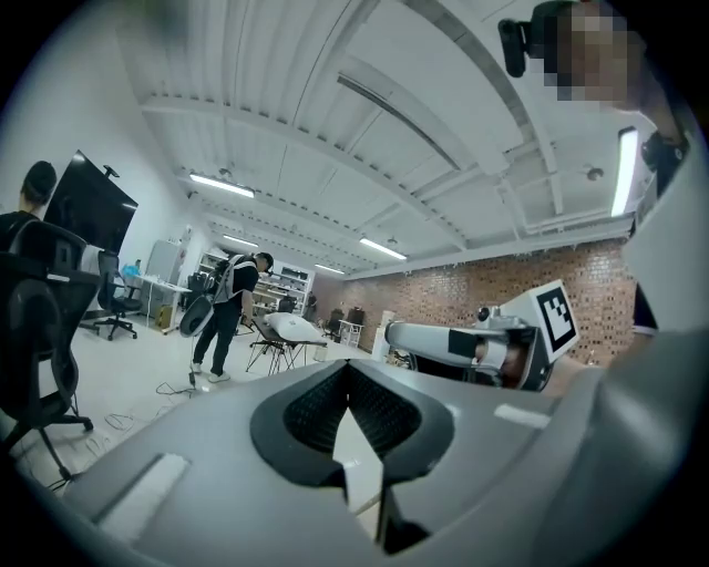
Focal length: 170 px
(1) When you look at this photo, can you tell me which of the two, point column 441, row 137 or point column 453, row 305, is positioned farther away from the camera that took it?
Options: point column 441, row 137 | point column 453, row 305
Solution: point column 453, row 305
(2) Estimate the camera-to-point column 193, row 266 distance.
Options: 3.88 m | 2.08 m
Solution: 3.88 m
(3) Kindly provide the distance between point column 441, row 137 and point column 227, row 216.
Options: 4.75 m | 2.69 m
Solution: 4.75 m
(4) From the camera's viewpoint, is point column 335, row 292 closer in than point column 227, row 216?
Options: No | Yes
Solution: No
